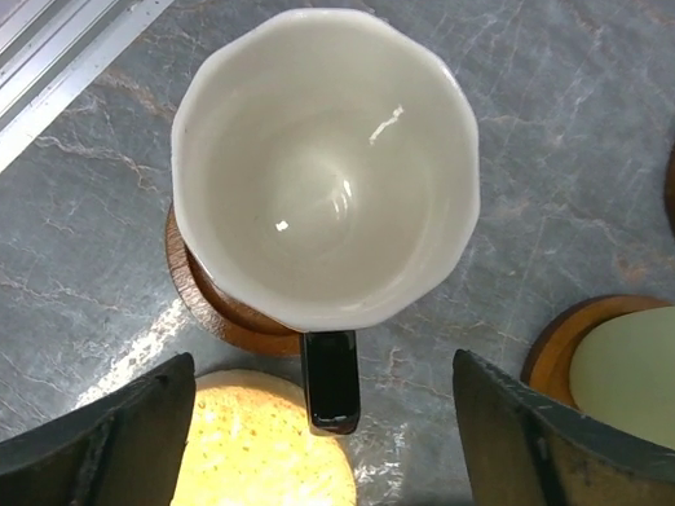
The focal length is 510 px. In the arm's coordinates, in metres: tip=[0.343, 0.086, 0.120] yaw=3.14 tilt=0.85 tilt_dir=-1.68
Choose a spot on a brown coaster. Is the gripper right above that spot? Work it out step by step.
Brown coaster: pixel (228, 320)
Where the gripper would land: (319, 364)
Error right in the picture ~ -0.035 m
Error up in the picture ~ 0.009 m
Picture right, in the arm's axes = (cos(yaw), sin(yaw)) = (cos(3.14), sin(3.14)) = (-1.000, 0.002)
Picture up, in the arm's axes = (-sin(yaw), cos(yaw)) = (-0.002, -1.000)
Move = error right * picture right + error up * picture up = -0.035 * (-1.000, 0.002) + 0.009 * (-0.002, -1.000) = (0.035, -0.009) m
Goal = tip + move = (0.343, 0.086) + (0.035, -0.009) = (0.378, 0.077) m
Distance to move = sqrt(0.035**2 + (-0.009)**2) = 0.036 m
Lined up (within 0.02 m)? 0.036 >= 0.02, so no
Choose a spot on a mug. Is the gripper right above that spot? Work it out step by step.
Mug: pixel (653, 372)
Where the gripper would land: (319, 364)
Error right in the picture ~ 0.135 m
Error up in the picture ~ -0.010 m
Picture right, in the arm's axes = (cos(yaw), sin(yaw)) = (cos(3.14), sin(3.14)) = (-1.000, 0.002)
Picture up, in the arm's axes = (-sin(yaw), cos(yaw)) = (-0.002, -1.000)
Move = error right * picture right + error up * picture up = 0.135 * (-1.000, 0.002) + (-0.010) * (-0.002, -1.000) = (-0.135, 0.010) m
Goal = tip + move = (0.343, 0.086) + (-0.135, 0.010) = (0.208, 0.096) m
Distance to move = sqrt((-0.135)**2 + 0.010**2) = 0.135 m
Lined up (within 0.02 m)? 0.135 >= 0.02, so no
